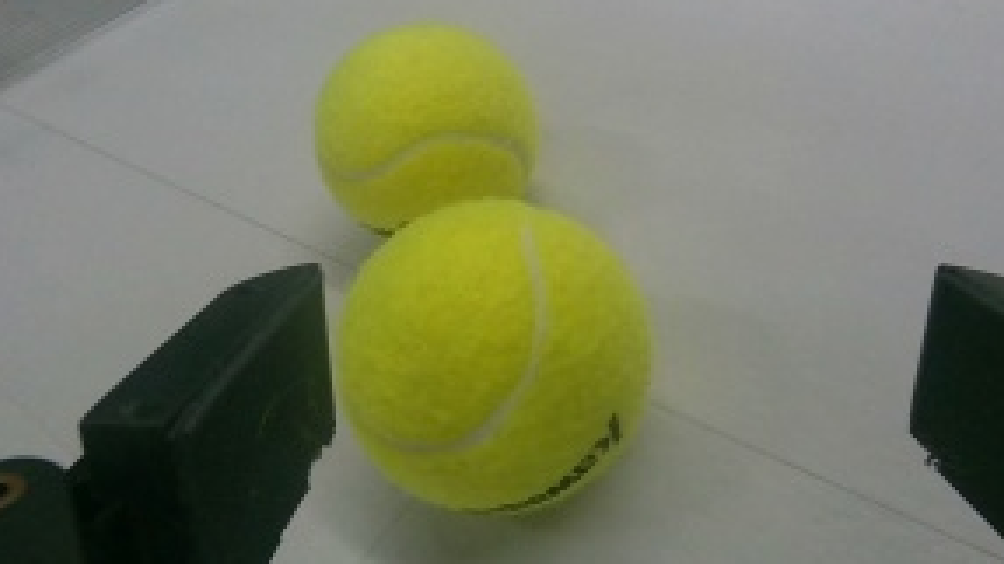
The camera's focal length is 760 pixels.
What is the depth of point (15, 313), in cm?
26.6
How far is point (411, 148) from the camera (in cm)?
20.6
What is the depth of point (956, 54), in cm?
27.0
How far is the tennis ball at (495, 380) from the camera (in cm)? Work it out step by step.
Physical size ~ 6.2 cm
Edges: (495, 201), (495, 513)
Size in the image = 513 - 201 = 312 px
Depth = focal length * physical size / size in the image = 760 * 6.2 / 312 = 15.1 cm
